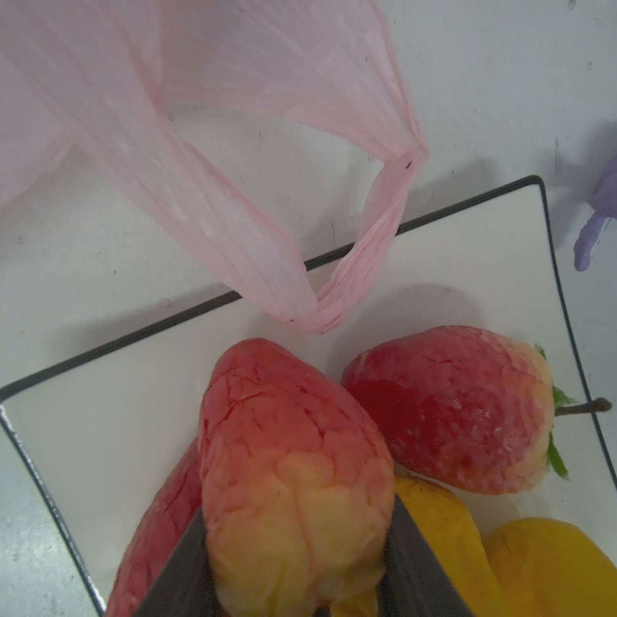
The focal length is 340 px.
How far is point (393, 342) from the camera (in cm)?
14.3
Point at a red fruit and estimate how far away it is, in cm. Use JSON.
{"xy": [296, 474], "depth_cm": 7.6}
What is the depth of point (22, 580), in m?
0.13
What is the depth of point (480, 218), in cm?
16.2
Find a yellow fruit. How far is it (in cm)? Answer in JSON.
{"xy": [557, 577], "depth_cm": 11.2}
